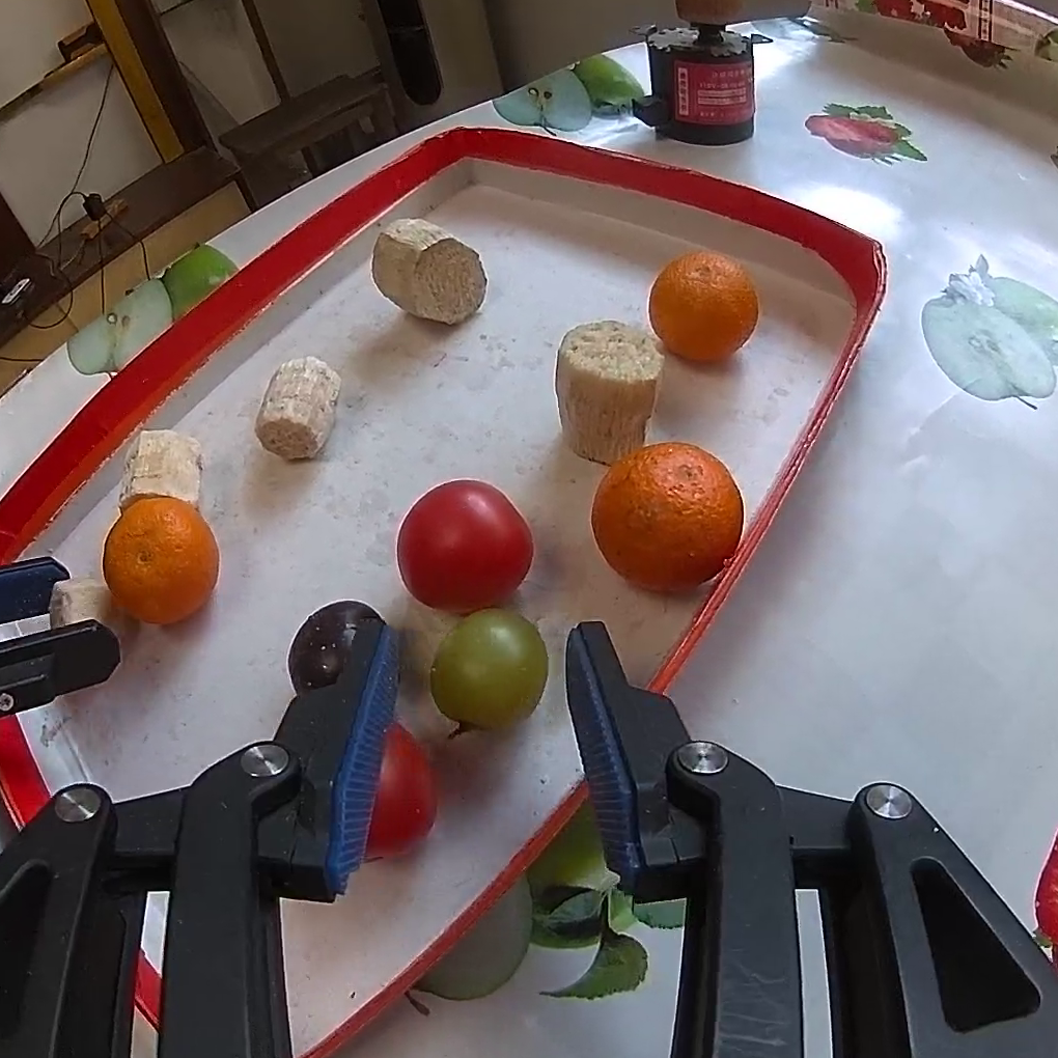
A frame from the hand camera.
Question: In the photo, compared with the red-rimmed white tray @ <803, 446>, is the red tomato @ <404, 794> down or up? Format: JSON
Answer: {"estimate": "down"}

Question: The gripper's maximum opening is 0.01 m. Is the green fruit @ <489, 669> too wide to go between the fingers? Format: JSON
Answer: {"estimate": true}

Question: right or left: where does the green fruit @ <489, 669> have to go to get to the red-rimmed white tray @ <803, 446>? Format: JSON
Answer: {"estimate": "right"}

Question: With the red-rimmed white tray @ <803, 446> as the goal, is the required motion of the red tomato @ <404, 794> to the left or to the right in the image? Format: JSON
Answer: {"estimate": "right"}

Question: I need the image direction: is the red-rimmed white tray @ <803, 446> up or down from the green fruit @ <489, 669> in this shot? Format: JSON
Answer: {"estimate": "up"}

